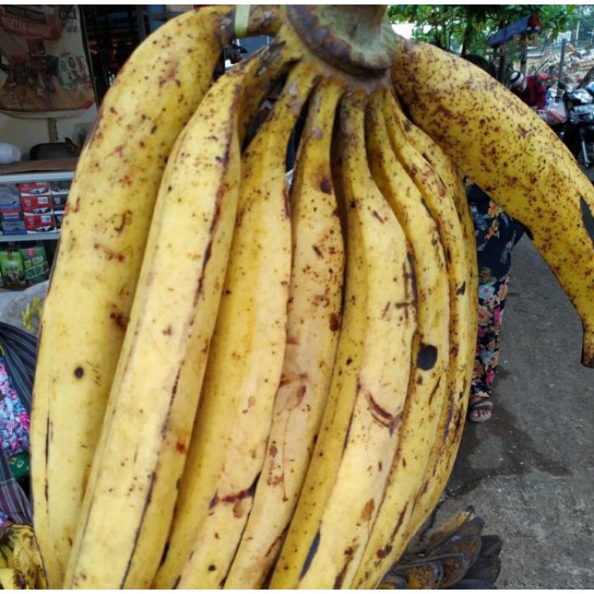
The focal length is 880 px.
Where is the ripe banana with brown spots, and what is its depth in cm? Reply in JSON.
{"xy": [111, 255], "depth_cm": 44.9}
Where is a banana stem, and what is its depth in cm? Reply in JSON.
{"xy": [347, 36], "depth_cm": 43.6}
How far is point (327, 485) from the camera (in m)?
0.448
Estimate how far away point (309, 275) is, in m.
0.445
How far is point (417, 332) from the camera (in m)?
0.460
